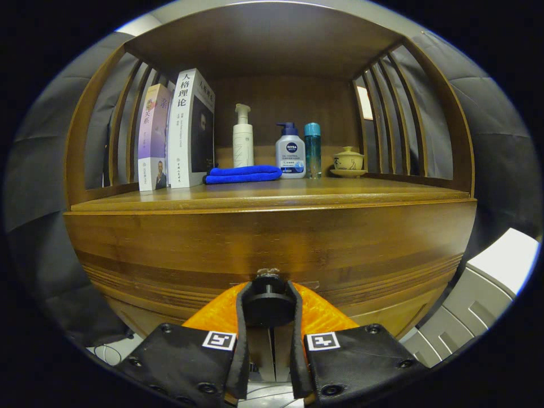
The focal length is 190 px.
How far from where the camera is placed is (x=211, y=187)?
0.829ft

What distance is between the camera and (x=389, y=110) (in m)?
0.306

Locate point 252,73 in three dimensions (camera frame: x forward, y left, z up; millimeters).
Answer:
(417, 60, 446)

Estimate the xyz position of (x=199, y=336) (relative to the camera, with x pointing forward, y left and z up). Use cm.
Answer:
(5.8, 3.4, -6.9)

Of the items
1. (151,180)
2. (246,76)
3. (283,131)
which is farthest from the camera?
(246,76)

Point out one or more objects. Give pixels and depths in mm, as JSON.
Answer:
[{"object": "countertop", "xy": [361, 196], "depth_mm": 152}, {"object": "white pump bottle", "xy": [242, 137], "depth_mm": 361}, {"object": "blue pump", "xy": [290, 152], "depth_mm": 366}, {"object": "small yellowish lidded cup", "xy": [347, 161], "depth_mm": 391}, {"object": "slim teal bottle", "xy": [312, 150], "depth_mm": 385}, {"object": "round black knob", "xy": [268, 303], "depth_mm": 112}]

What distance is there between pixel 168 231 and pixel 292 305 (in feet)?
0.408

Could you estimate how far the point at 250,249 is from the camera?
149 mm

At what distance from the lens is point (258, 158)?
474mm

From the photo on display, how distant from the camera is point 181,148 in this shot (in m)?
0.260

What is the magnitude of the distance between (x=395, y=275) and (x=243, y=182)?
0.279m

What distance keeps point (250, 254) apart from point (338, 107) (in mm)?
522

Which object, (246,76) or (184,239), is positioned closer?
(184,239)

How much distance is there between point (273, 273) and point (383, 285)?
0.119m

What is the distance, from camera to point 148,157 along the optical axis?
0.253 meters

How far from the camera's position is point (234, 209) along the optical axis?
0.148 metres

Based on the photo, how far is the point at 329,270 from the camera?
0.149 m

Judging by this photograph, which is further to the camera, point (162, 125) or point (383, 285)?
point (162, 125)
